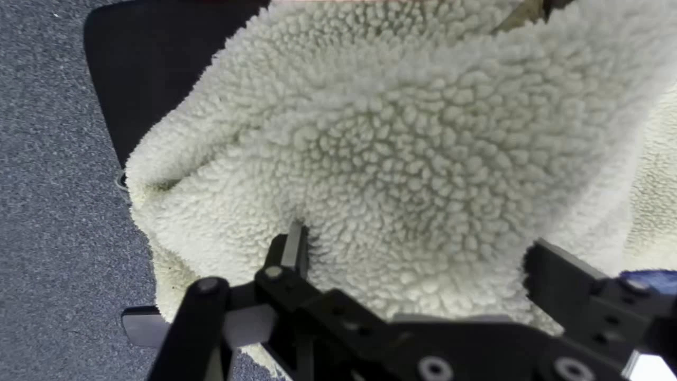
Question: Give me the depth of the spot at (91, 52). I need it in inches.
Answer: 25.7

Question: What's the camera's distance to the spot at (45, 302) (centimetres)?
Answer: 157.1

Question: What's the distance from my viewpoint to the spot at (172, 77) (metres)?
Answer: 0.664

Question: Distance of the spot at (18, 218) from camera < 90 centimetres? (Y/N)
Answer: N

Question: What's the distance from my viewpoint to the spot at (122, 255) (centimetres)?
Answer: 143.3

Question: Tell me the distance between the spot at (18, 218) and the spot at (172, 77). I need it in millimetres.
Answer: 1227

